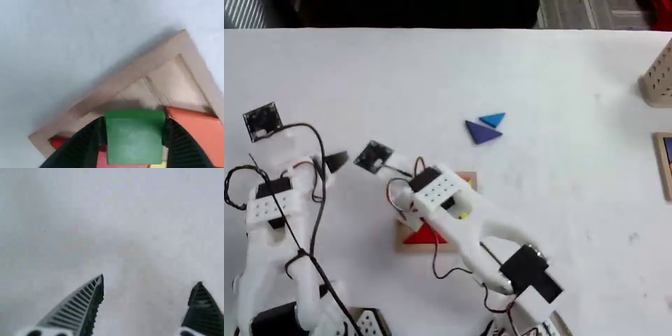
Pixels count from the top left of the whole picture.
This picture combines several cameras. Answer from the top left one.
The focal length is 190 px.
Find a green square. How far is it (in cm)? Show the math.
Pixel: (133, 142)
Edge pixels: (106, 136), (161, 136)
Apparent span = 161 - 106 = 55 px
Actual span ≈ 3.4 cm
Depth = focal length · actual span / apparent span = 190 · 3.4 / 55 = 11.7 cm
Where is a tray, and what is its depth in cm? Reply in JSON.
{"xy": [110, 88], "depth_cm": 11.7}
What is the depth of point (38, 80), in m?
0.122
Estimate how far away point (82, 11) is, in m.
0.111
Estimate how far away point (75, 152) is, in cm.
9.4
